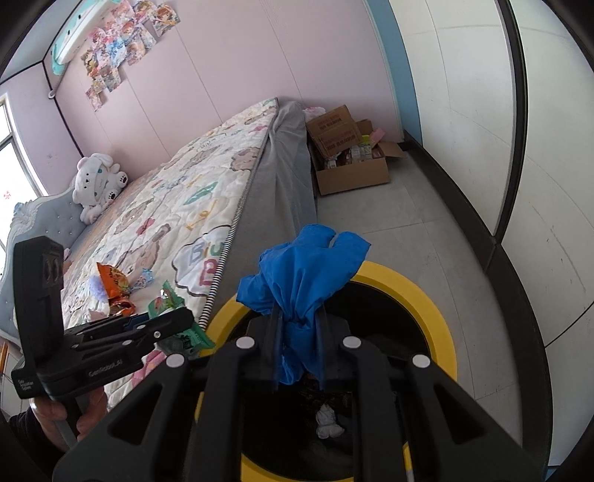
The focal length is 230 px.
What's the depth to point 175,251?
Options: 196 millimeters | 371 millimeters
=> 371 millimeters
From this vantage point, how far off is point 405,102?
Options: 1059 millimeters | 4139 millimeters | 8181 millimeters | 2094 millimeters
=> 1059 millimeters
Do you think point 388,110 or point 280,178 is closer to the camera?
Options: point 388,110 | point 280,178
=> point 280,178
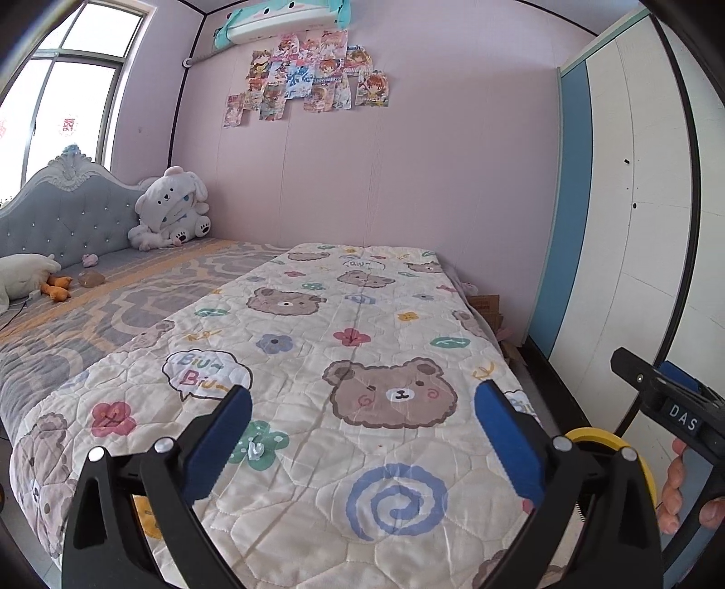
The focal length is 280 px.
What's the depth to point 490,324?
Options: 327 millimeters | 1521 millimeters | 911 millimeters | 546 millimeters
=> 1521 millimeters
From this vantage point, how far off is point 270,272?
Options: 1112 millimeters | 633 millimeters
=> 1112 millimeters
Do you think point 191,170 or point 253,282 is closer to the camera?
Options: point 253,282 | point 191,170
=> point 253,282
